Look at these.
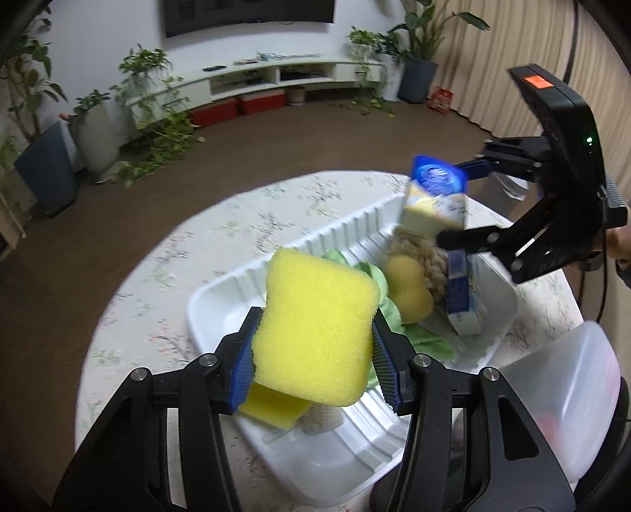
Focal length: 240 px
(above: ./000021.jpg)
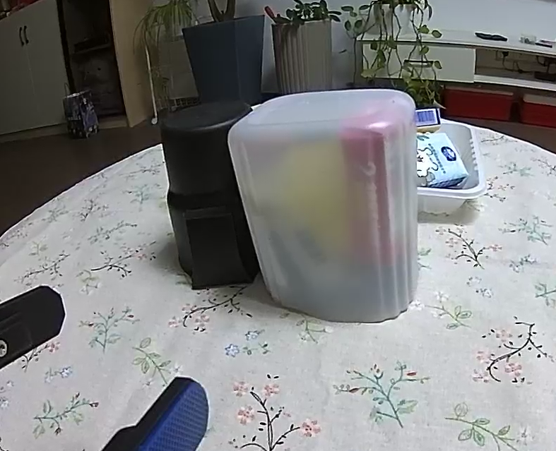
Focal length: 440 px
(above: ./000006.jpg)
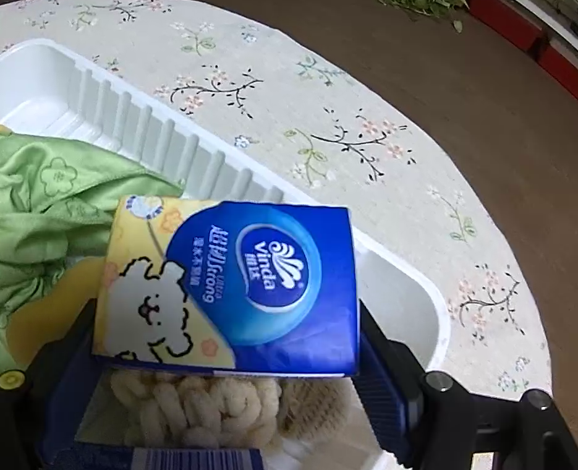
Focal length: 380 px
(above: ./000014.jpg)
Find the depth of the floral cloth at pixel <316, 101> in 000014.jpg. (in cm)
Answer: Approximately 22 centimeters.
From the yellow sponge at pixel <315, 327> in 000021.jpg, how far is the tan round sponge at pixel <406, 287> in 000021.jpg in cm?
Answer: Approximately 11 centimeters.
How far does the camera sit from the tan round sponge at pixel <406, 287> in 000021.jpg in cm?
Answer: Approximately 18 centimeters.
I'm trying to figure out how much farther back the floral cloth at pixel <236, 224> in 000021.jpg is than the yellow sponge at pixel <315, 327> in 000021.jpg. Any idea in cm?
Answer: Approximately 17 centimeters.
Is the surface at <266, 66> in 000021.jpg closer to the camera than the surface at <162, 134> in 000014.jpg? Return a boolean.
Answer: False
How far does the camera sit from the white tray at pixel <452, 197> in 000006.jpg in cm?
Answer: Approximately 33 centimeters.
